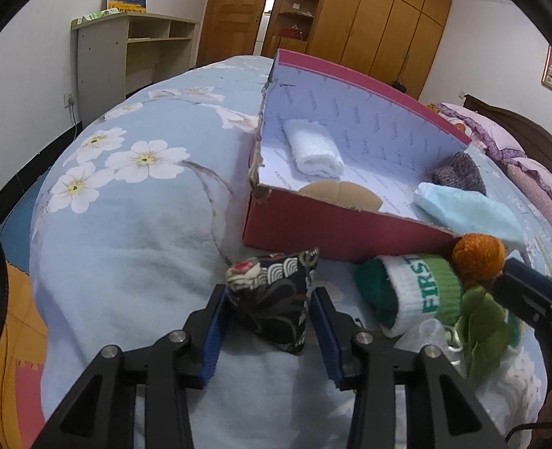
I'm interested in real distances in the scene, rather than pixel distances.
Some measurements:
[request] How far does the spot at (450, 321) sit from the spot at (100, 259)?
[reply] 19.7 centimeters.
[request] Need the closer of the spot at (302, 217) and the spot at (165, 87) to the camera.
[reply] The spot at (302, 217).
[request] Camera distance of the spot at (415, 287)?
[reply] 10.3 centimeters.
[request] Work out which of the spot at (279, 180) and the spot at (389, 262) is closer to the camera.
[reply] The spot at (389, 262).
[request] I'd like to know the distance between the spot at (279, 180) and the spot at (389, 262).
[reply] 10.4 centimeters.
